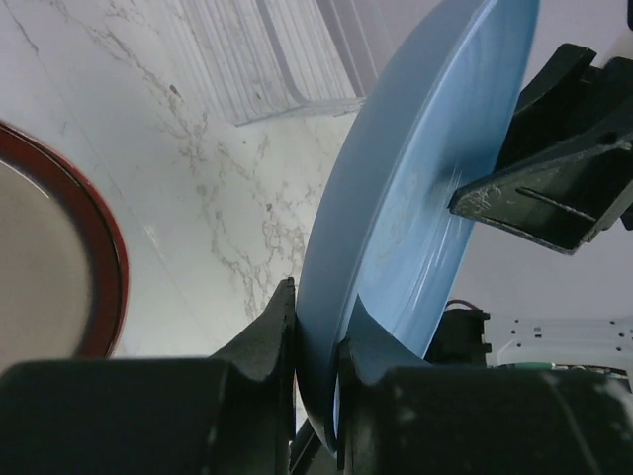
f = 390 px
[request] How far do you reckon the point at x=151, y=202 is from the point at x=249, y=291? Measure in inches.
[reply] 5.4 in
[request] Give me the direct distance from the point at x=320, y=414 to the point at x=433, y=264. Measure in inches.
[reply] 6.4 in
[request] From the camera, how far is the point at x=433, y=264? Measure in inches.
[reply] 9.7 in
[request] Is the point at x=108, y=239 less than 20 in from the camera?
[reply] yep
